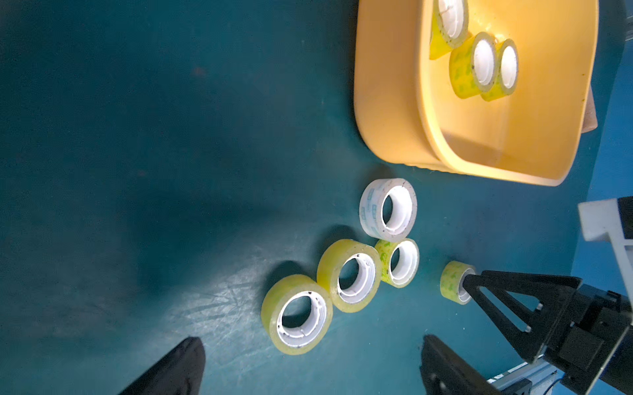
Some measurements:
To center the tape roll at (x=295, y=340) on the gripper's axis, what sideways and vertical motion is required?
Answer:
left by 0.011 m, down by 0.046 m
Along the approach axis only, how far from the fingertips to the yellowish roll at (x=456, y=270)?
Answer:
0.120 m
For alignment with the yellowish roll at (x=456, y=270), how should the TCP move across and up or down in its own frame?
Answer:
right by 0.152 m, down by 0.071 m
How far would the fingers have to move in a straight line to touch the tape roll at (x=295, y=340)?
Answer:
0.056 m
